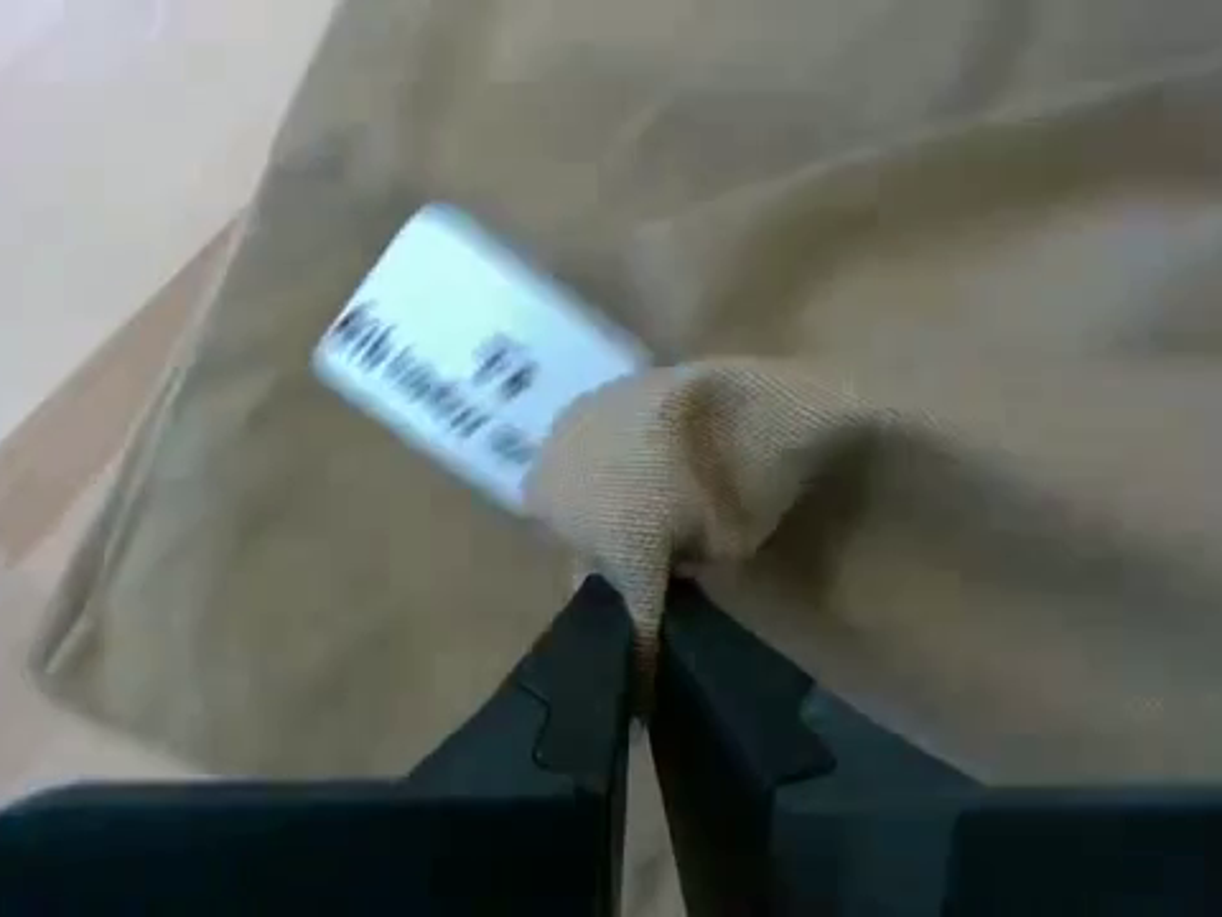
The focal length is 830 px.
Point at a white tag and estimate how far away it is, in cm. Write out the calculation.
Pixel: (464, 347)
Endpoints: (412, 444), (540, 273)
Size in the image = sqrt((540 - 412)**2 + (444 - 273)**2) = 214 px
Physical size ~ 3.8 cm
Distance = focal length * physical size / size in the image = 830 * 3.8 / 214 = 14.7 cm
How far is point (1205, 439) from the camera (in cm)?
14.9
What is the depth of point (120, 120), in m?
0.147
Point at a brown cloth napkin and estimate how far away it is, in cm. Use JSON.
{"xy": [996, 207], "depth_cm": 15.5}
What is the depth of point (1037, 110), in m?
0.153
